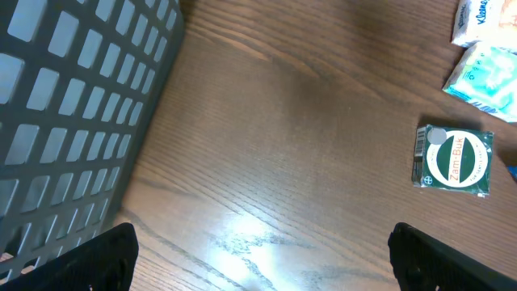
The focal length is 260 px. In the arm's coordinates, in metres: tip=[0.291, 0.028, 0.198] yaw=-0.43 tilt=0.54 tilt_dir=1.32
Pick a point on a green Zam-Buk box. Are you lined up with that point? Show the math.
Green Zam-Buk box: pixel (453, 149)
Where the gripper would land: (278, 189)
Error right in the picture ≈ 0.174 m
Error up in the picture ≈ 0.043 m
Picture right, in the arm's axes = (cos(yaw), sin(yaw)) = (cos(-0.43), sin(-0.43)) = (0.909, -0.417)
Picture up, in the arm's axes = (-sin(yaw), cos(yaw)) = (0.417, 0.909)
Move = error right * picture right + error up * picture up = 0.174 * (0.909, -0.417) + 0.043 * (0.417, 0.909) = (0.176, -0.033) m
New position = tip + move = (0.291, 0.028) + (0.176, -0.033) = (0.467, -0.005) m
Distance to move = sqrt(0.176^2 + (-0.033)^2) = 0.179 m
Lined up (within 0.02 m)? 0.179 >= 0.02, so no
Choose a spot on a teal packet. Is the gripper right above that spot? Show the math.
Teal packet: pixel (481, 83)
Where the gripper would land: (278, 189)
Error right in the picture ≈ 0.199 m
Error up in the picture ≈ 0.108 m
Picture right, in the arm's axes = (cos(yaw), sin(yaw)) = (cos(-0.43), sin(-0.43)) = (0.909, -0.417)
Picture up, in the arm's axes = (-sin(yaw), cos(yaw)) = (0.417, 0.909)
Move = error right * picture right + error up * picture up = 0.199 * (0.909, -0.417) + 0.108 * (0.417, 0.909) = (0.226, 0.015) m
New position = tip + move = (0.291, 0.028) + (0.226, 0.015) = (0.517, 0.043) m
Distance to move = sqrt(0.226^2 + 0.015^2) = 0.226 m
Lined up (within 0.02 m)? 0.226 >= 0.02, so no
